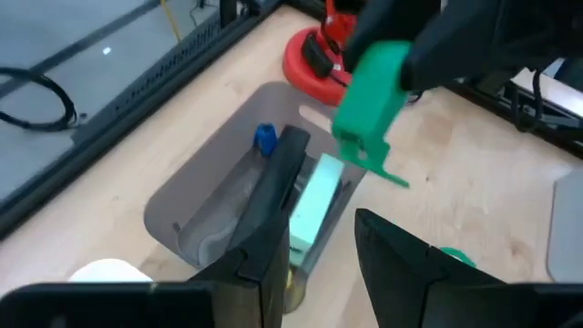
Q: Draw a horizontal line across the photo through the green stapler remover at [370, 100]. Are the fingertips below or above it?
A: In the photo, the fingertips are below the green stapler remover at [370, 100].
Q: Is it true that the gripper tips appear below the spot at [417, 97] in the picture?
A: Yes.
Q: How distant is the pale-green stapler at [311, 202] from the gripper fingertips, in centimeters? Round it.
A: 17 centimeters.
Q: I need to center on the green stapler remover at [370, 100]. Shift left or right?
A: Right.
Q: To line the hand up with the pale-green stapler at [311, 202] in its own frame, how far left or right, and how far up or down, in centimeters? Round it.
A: Right: 1 centimeter and down: 7 centimeters.
